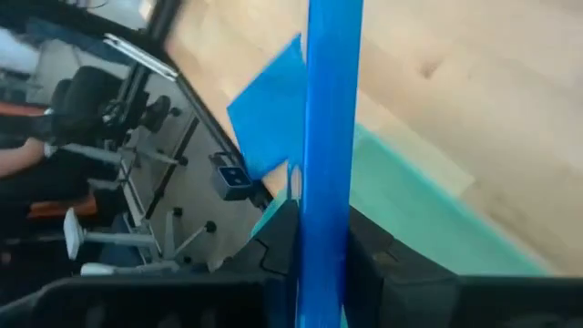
Operator: Tell me how far into the scene the spot at pixel (389, 207) sits, measured from the camera.
Robot: 31.1 cm
Operator: Tell me how far into the scene the tray at (410, 210) sits, measured from the camera.
Robot: 29.8 cm
Operator: Tell me how far into the scene the spot at pixel (218, 116) sits, measured from the camera.
Robot: 51.2 cm
